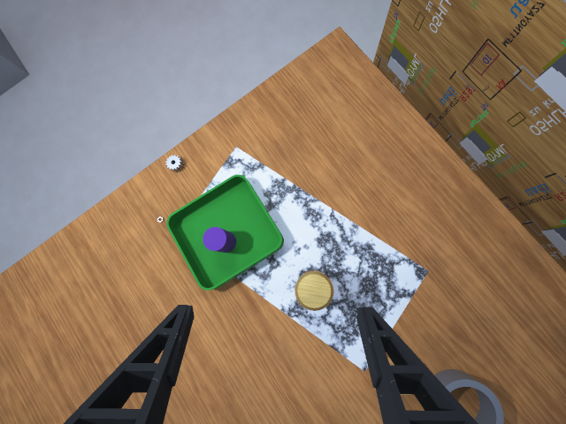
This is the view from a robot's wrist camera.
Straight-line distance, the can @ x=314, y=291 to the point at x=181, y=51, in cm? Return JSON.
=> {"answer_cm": 154.1}
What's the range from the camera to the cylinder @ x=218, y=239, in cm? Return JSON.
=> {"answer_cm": 52.2}
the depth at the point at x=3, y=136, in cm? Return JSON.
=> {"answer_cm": 158.6}
